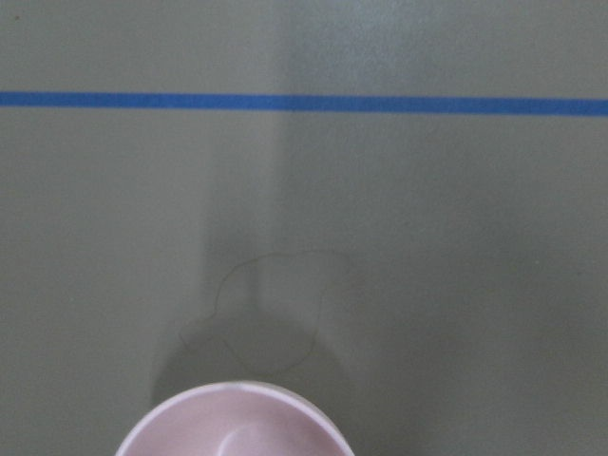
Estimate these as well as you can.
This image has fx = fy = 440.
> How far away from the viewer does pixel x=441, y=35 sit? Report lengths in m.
roughly 0.26 metres
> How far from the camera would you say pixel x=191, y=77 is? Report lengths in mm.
roughly 267 millimetres
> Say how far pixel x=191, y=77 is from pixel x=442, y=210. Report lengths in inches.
roughly 7 inches
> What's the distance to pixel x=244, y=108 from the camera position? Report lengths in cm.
roughly 26 centimetres
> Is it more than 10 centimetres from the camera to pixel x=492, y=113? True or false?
true
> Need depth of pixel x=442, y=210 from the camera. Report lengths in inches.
roughly 10 inches
